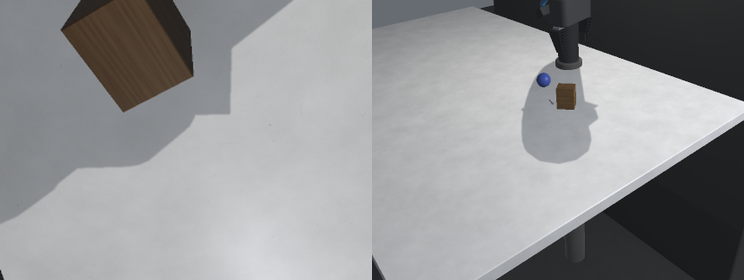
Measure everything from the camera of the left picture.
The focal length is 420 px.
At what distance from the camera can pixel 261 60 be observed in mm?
247

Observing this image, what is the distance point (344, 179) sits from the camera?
30.2 centimetres

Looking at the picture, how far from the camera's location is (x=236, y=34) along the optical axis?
237 mm

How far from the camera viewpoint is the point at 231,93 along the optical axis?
0.852 ft

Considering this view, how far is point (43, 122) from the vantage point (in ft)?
0.886

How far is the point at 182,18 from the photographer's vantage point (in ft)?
0.740

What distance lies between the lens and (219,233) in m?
0.331
